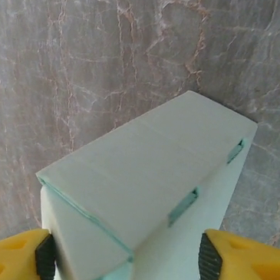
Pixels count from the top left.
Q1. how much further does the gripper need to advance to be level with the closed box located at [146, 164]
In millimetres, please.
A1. 23 mm.

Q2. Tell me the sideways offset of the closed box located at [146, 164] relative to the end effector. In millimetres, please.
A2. 7 mm right.

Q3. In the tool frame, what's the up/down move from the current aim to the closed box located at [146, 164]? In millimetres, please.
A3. 14 mm up.

